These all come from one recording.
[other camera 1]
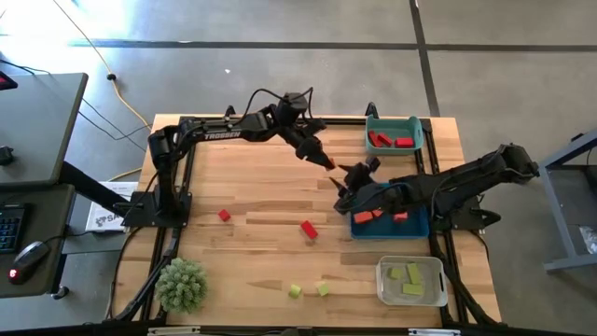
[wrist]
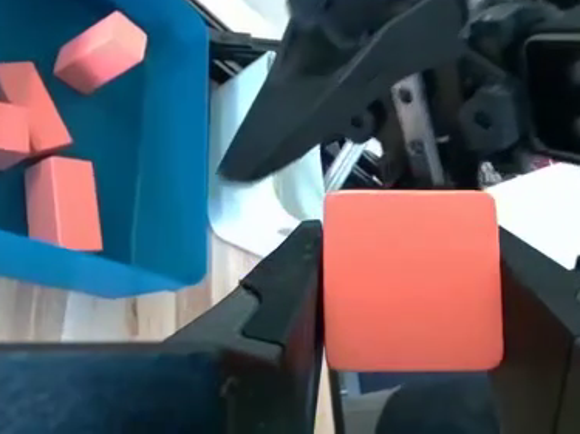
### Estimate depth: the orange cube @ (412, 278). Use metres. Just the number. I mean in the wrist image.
0.086

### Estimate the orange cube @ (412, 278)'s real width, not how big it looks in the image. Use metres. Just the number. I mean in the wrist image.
0.030

